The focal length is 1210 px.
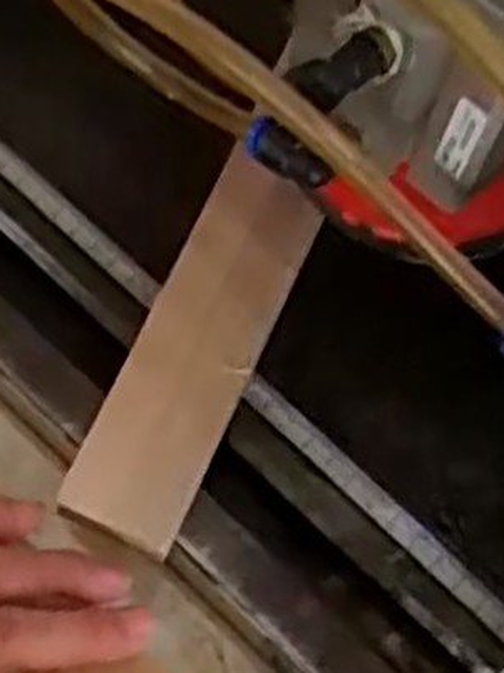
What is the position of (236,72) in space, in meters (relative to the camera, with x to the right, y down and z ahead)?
(-0.005, -0.070, 0.336)

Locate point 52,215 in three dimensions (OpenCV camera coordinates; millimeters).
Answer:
(-74, -44, 448)

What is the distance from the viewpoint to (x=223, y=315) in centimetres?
42.2

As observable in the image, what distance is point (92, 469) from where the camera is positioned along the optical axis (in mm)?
395

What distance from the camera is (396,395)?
0.427 m

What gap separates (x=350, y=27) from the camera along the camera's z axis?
351mm

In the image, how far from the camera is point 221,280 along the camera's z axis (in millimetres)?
430

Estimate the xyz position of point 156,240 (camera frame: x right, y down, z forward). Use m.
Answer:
(-0.039, -0.038, 0.489)

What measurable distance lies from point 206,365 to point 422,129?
0.102 m

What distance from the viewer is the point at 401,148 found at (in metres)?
0.395

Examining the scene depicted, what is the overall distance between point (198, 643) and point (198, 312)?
11.5 cm

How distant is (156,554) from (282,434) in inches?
2.50

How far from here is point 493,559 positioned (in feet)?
1.391

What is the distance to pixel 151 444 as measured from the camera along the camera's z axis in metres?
0.399

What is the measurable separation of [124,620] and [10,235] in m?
0.158

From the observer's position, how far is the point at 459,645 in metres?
0.401
